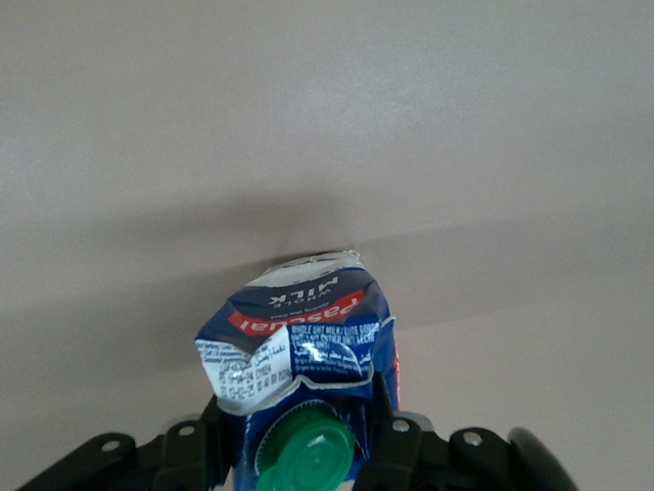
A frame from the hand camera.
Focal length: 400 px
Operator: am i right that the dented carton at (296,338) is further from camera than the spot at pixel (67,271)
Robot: no
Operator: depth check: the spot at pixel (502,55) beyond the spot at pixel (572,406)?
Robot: no
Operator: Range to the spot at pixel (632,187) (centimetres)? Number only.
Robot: 31.8
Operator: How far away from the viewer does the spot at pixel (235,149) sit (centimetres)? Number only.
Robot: 29.9
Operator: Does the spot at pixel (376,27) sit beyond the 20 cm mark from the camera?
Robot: yes
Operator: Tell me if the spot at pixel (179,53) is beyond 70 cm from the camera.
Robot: no
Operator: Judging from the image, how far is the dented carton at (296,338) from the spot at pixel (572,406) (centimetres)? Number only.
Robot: 34.8
